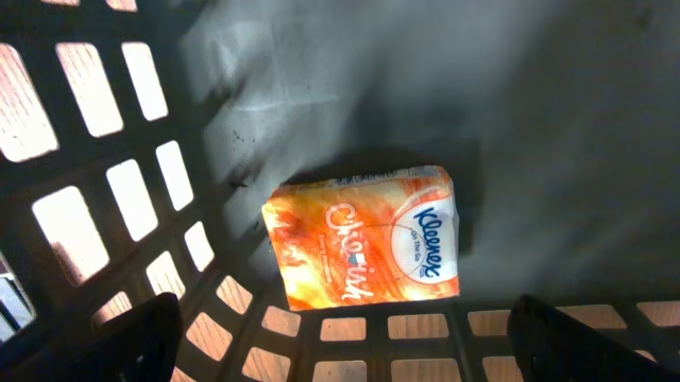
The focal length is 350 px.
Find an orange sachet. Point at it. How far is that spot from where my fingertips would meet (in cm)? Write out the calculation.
Where the fingertips would meet: pixel (339, 313), depth ≈ 9.5 cm
Orange sachet: pixel (362, 228), depth ≈ 13.4 cm
Ahead = object depth - fingertip depth = 13.4 - 9.5 = 3.9 cm
Right of the fingertips ≈ 0.9 cm
Down from the fingertips ≈ -1.9 cm
Distance = √(ahead² + right² + down²) = √(3.9² + 0.9² + (-1.9)²) = 4.4 cm
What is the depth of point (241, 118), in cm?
14.7
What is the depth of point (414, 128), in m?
0.144
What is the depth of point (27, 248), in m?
0.080
